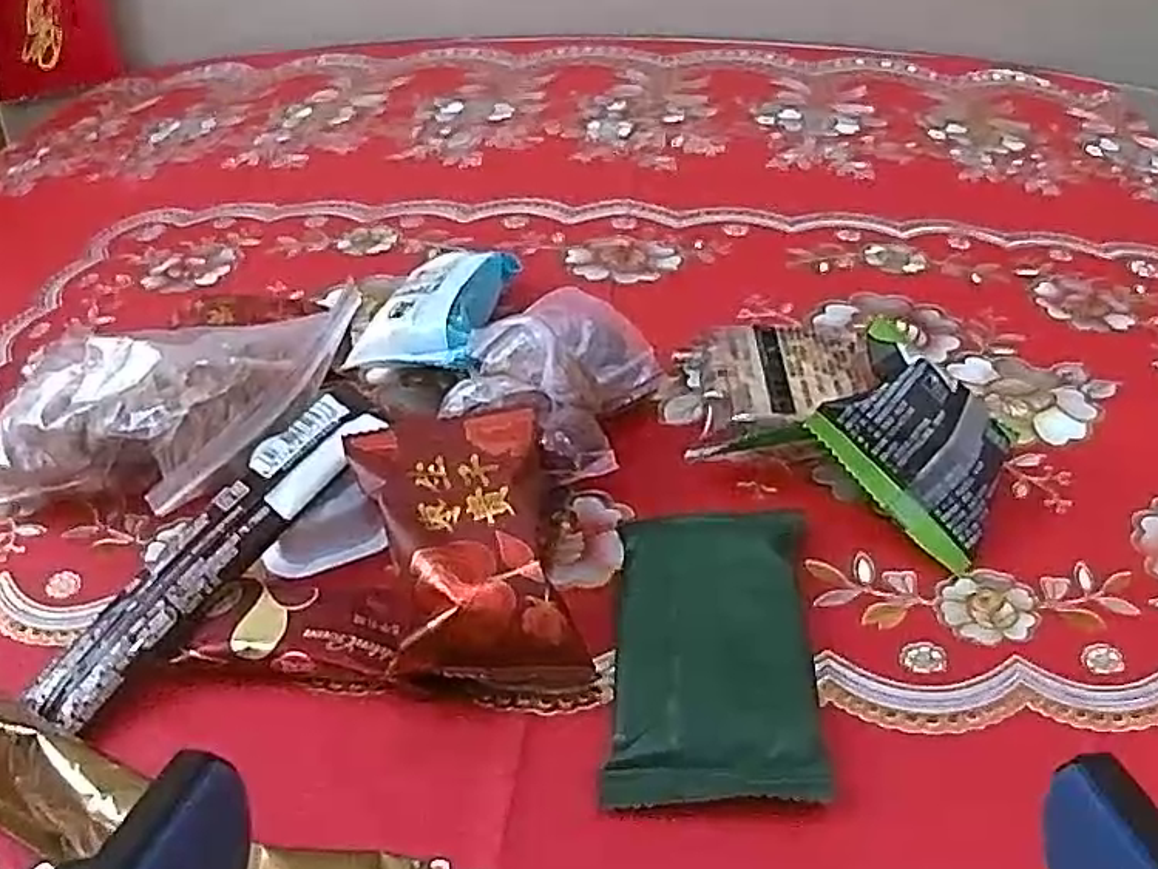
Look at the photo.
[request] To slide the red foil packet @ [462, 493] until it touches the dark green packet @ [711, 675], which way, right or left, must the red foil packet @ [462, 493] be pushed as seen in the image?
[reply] Right
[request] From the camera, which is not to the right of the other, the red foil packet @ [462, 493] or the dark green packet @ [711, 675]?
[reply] The red foil packet
